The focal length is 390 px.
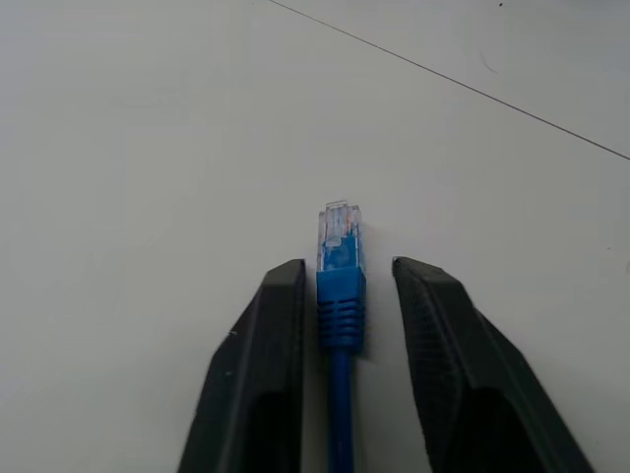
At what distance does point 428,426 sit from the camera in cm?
7.1

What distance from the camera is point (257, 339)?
0.066m

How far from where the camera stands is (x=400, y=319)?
0.103 metres

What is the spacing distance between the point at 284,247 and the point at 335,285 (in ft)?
0.097

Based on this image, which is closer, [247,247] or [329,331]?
[329,331]

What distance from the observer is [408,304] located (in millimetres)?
87

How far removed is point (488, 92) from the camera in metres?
0.170

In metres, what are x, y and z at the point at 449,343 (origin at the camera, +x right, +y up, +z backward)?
(0.023, -0.018, -0.063)

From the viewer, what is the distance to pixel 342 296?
0.091 meters

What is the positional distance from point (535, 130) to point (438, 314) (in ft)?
0.406

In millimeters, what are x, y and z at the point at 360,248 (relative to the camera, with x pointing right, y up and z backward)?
(13, -3, -98)

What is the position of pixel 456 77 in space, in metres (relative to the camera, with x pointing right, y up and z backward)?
(0.067, 0.073, -0.177)

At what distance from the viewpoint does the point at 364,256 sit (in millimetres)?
115

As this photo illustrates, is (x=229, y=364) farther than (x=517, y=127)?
No

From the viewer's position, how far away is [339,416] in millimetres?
84

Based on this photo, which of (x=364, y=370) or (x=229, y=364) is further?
(x=364, y=370)

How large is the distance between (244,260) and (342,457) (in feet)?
0.193

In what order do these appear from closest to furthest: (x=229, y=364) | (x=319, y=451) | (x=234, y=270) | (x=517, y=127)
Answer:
(x=229, y=364) < (x=319, y=451) < (x=234, y=270) < (x=517, y=127)

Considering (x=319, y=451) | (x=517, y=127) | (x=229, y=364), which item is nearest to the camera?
(x=229, y=364)

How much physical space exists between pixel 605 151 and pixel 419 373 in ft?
0.432

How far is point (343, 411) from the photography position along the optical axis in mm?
84

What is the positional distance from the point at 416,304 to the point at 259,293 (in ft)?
0.105

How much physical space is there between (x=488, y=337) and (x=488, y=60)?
167 mm
